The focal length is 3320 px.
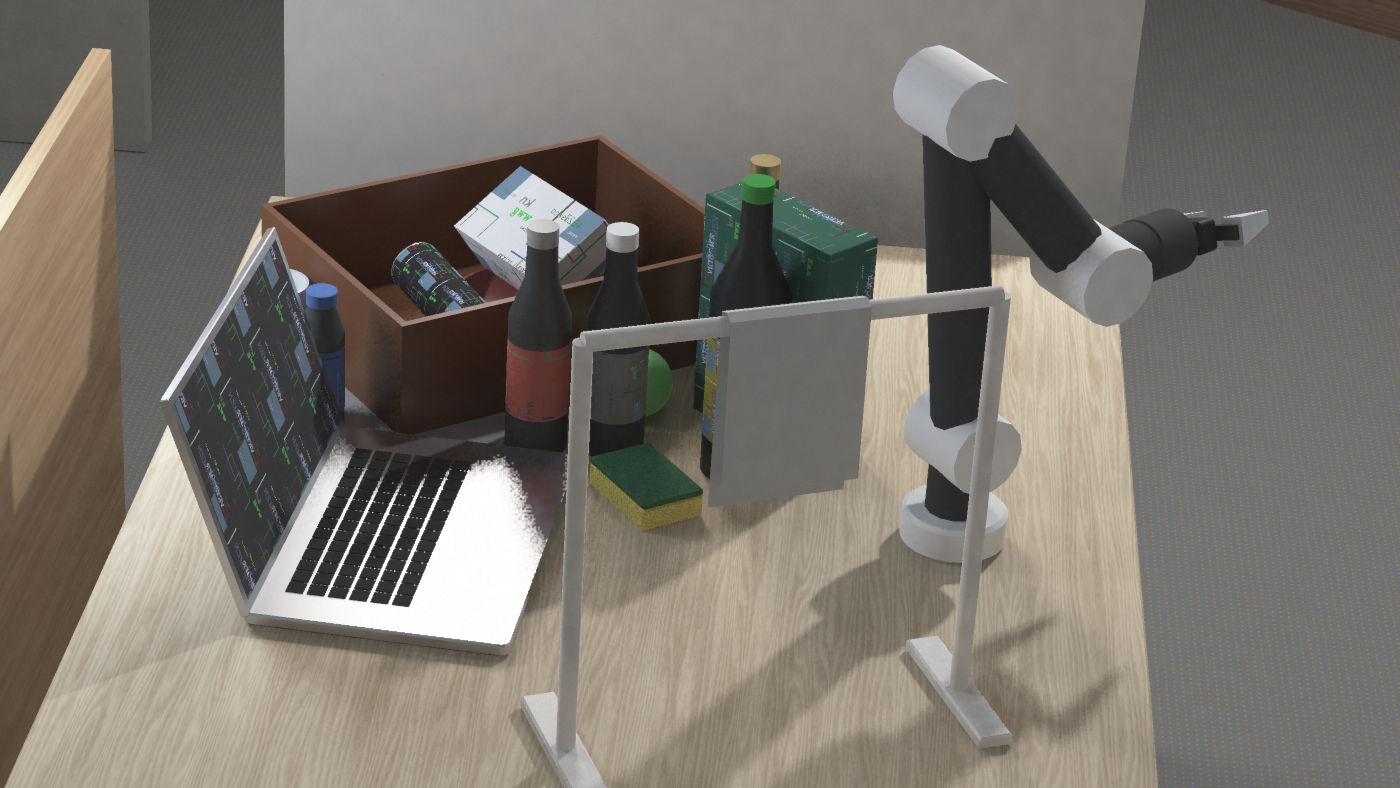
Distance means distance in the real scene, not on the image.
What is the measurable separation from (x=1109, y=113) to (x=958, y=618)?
41.08 inches

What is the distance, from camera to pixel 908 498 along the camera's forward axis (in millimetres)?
3069

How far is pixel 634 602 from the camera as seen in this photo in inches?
116.12

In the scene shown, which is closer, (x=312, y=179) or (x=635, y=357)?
(x=635, y=357)

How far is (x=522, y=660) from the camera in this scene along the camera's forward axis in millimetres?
2857

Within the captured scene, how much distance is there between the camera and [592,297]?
3.242 metres

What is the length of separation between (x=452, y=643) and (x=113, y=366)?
3.357ft

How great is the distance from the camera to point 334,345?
3.151m

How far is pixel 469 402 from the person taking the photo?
321.4 cm

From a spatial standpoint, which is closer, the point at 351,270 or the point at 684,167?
the point at 351,270

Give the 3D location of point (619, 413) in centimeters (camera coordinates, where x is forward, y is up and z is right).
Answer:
(314.7, -1.8, -7.6)

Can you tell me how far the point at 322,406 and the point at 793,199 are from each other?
0.487 meters

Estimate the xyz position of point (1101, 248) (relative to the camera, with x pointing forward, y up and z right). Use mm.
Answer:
(2874, 126, 347)

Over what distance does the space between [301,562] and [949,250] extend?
2.086 feet

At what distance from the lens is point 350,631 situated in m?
2.866

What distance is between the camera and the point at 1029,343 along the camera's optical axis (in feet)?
11.280

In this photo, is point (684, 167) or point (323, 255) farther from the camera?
point (684, 167)

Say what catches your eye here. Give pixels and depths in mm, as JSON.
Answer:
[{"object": "bottle", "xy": [623, 365], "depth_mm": 3124}, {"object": "box", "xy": [507, 230], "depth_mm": 3336}]
